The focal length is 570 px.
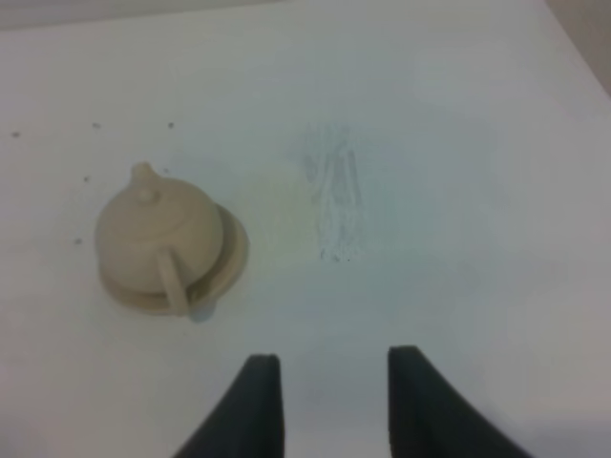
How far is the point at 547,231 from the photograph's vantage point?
0.43 metres

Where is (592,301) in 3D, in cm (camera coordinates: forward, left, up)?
(38.8, -19.3, -4.6)

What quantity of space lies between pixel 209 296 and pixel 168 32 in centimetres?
34.7

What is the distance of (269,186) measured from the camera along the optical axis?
18.82 inches

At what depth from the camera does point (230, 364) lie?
387mm

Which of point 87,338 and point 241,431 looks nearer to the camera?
point 241,431

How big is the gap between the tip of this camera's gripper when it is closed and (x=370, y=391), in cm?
25.9

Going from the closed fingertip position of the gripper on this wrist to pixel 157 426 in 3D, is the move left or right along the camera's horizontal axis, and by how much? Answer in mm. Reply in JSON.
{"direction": "left", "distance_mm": 97}

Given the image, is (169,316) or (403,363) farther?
(169,316)

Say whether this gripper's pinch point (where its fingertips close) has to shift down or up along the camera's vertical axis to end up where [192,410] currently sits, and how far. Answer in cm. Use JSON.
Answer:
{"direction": "down", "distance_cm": 8.3}

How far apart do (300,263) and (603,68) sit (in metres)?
0.33

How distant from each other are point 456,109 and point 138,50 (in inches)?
13.07

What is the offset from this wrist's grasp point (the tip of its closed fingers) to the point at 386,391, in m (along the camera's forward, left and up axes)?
(0.246, -0.047, -0.070)

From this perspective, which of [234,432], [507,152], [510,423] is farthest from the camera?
[507,152]

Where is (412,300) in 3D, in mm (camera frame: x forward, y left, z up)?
(402, -76, -47)

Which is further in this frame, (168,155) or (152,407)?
(168,155)

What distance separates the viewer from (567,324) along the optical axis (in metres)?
0.38

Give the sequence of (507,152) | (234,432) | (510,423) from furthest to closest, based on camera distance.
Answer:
(507,152) > (510,423) > (234,432)

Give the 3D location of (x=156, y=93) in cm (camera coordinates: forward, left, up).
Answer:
(56.2, 14.3, 13.5)

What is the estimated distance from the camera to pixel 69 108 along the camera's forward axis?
556 millimetres

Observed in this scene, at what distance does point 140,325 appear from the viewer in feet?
1.34

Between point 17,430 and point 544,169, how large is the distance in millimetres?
425

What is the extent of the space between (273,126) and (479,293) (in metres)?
0.24

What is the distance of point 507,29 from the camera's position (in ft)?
1.92

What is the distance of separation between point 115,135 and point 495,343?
1.209ft

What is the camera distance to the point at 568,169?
46.1 cm

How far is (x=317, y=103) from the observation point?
0.54m
